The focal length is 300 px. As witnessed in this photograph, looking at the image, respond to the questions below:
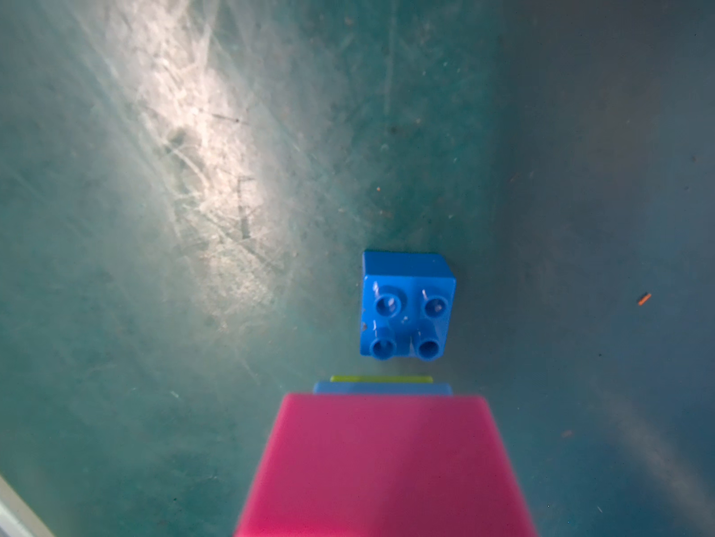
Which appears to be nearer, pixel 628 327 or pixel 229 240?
pixel 229 240

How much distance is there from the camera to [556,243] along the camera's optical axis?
0.117 meters

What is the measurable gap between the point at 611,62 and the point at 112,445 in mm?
255

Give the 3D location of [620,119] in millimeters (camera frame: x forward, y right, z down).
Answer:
(99, 92, -49)

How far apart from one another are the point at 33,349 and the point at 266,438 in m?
0.103

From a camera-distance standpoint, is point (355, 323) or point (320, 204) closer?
point (320, 204)

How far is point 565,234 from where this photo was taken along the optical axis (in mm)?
116

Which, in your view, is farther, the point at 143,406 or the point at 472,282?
the point at 143,406

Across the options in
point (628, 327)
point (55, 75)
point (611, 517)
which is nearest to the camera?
point (55, 75)

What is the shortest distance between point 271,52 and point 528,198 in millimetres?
99

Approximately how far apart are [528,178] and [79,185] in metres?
0.157

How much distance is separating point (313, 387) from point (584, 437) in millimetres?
153

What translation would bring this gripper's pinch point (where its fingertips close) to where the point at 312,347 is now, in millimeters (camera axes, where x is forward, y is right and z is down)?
(38, -25, -16)

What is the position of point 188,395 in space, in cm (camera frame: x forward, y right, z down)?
(14.3, -7.7, 5.4)

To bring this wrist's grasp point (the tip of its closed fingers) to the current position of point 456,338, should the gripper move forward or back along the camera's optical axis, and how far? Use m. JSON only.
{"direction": "forward", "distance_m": 0.038}

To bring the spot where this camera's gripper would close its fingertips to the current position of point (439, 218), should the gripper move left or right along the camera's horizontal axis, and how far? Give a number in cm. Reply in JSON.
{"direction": "right", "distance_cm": 2.6}

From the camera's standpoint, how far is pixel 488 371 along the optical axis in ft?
0.466

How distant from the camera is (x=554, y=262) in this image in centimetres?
12.0

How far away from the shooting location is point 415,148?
10.2 centimetres

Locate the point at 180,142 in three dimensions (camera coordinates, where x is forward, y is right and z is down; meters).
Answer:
(0.101, -0.058, -0.039)

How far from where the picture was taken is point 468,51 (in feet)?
0.300

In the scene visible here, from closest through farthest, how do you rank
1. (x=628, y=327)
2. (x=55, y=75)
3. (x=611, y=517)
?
(x=55, y=75)
(x=628, y=327)
(x=611, y=517)

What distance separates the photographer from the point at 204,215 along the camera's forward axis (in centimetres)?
11.0

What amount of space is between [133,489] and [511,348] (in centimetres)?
20.5

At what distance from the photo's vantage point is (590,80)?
0.095 metres

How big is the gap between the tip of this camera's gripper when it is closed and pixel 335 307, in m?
0.048

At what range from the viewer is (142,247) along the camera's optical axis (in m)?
0.115
